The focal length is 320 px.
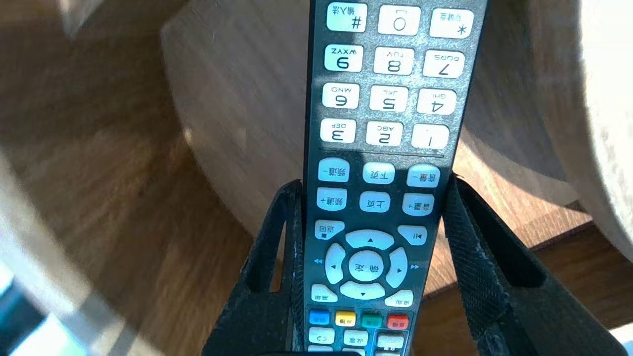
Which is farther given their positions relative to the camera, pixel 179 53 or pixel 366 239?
pixel 179 53

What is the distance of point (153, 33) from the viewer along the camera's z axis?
0.497ft

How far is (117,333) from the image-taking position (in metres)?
0.127

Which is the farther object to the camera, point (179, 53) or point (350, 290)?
point (179, 53)

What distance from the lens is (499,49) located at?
0.144m

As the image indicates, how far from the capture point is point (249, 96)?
169 millimetres

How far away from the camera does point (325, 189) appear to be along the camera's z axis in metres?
0.102

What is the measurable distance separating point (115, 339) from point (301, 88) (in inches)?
5.41

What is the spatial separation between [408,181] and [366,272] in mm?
36

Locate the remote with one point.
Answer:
[390, 98]

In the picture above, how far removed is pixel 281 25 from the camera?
151mm

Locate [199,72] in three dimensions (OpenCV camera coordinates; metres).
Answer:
(-0.062, -0.055, 0.165)

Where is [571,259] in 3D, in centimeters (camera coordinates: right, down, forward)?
(14.2, 4.5, 17.5)

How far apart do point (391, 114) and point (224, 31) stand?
10.5 centimetres

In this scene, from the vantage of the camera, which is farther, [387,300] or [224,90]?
[224,90]

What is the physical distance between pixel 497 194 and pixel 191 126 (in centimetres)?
17.8

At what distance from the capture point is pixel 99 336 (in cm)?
12.1

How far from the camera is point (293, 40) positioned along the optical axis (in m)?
0.154
